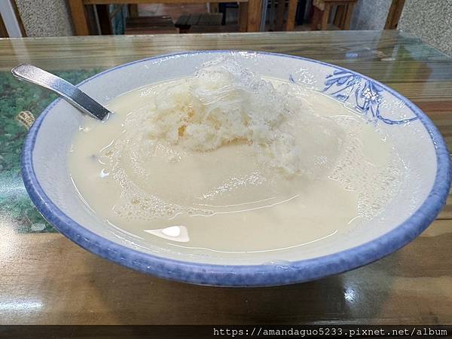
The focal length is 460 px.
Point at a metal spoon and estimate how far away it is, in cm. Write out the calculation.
Location: (61, 90)
Edge pixels: (16, 66), (108, 114)
Span in the image = sqrt((108 - 16)**2 + (114 - 66)**2) = 104 px
Physical span ~ 5.1 cm
Distance from the camera = focal length * physical span / span in the image = 460 * 5.1 / 104 = 22.6 cm
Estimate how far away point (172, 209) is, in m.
0.184
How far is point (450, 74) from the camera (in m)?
0.333
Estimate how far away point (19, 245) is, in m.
0.190
